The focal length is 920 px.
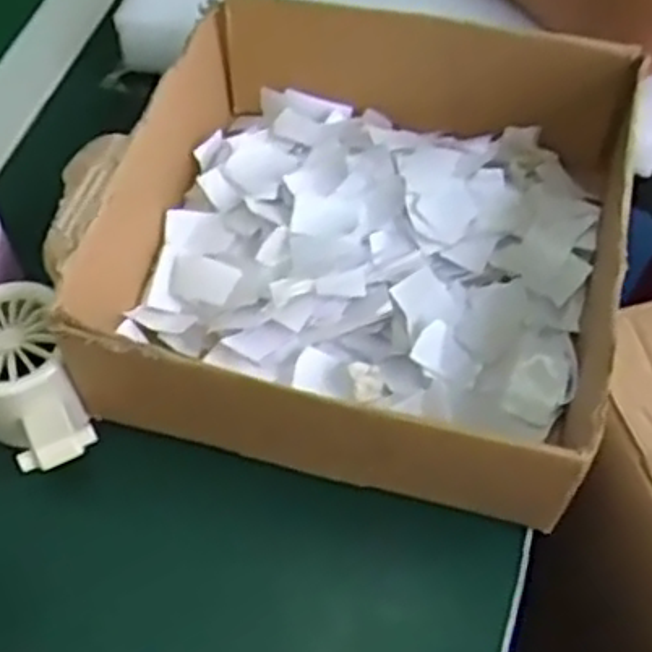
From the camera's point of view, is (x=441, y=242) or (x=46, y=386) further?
(x=441, y=242)

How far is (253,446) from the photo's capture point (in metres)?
0.371

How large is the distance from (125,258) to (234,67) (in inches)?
5.10

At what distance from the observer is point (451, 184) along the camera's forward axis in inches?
16.02

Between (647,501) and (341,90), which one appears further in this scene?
(341,90)

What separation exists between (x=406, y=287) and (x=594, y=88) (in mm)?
128

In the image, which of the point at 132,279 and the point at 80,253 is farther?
the point at 132,279

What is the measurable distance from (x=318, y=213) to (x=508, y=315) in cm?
9.3

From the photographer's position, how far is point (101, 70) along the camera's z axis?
20.00 inches

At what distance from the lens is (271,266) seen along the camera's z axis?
40.3 cm

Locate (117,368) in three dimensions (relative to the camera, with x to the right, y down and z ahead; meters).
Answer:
(-0.077, 0.016, 0.337)

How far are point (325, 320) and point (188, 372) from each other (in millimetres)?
81

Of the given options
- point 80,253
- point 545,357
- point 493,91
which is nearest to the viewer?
point 80,253

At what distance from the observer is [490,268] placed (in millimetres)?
404

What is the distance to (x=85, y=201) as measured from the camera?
14.36 inches

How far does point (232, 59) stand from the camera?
46.1cm

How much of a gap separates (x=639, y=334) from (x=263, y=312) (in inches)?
6.57

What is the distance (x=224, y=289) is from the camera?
40.3 centimetres

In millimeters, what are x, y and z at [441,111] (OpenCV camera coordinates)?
(57, -106, 455)

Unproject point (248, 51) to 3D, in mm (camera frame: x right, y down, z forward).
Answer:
(-38, -137, 457)

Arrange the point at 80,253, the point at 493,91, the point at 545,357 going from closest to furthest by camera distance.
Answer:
1. the point at 80,253
2. the point at 545,357
3. the point at 493,91

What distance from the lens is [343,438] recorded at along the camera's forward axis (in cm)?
33.6

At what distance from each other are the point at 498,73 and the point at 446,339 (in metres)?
0.133
